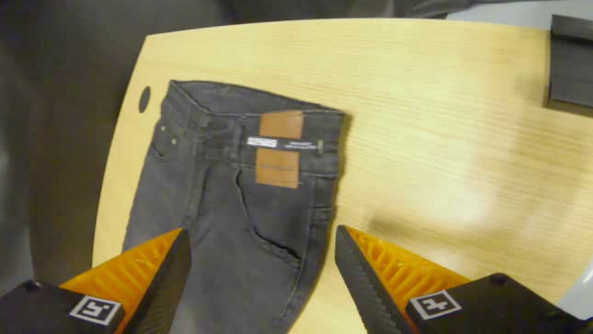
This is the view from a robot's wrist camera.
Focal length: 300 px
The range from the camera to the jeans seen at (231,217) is 25 cm.
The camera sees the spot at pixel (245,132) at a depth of 24 cm.
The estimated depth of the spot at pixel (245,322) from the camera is 23 cm.
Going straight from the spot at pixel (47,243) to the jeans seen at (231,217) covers 61 cm.
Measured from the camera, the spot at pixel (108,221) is 54 cm away.
